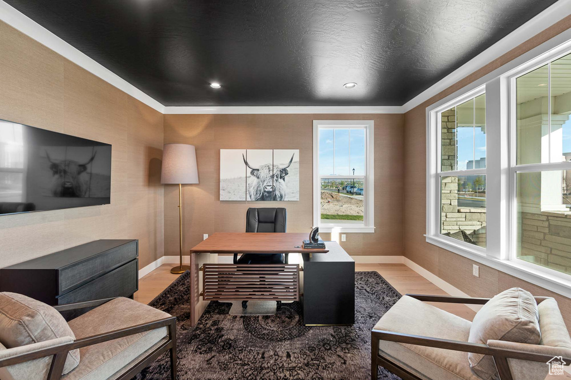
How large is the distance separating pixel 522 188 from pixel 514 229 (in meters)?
0.38

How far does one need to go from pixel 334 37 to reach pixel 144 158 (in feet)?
9.62

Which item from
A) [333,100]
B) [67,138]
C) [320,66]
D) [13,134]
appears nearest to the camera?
[13,134]

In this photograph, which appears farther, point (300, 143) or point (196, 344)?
point (300, 143)

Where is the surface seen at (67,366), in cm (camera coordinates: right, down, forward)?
(-99, 80, 111)

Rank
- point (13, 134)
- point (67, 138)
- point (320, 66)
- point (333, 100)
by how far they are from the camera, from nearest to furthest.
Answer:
point (13, 134) → point (67, 138) → point (320, 66) → point (333, 100)

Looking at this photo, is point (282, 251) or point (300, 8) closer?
point (300, 8)

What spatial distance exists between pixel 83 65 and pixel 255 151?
2255 mm

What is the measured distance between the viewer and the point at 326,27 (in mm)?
1971

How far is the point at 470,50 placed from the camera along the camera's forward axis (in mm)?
2320

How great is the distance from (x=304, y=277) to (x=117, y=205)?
7.80 ft

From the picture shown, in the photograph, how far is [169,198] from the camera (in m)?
4.00

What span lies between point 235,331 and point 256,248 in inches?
29.0

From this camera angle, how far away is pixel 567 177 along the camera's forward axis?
177 cm

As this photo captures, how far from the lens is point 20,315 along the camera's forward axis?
42.1 inches

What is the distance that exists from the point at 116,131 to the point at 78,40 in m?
0.99

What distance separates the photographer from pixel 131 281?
8.20ft

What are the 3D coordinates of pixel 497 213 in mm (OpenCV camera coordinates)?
(1964, 220, 2264)

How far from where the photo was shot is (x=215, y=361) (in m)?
1.79

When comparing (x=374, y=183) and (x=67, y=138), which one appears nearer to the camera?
(x=67, y=138)

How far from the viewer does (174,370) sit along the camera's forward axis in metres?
1.50

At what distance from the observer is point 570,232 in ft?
5.80

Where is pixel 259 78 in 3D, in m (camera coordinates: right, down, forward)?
(-0.31, -1.33, 2.90)
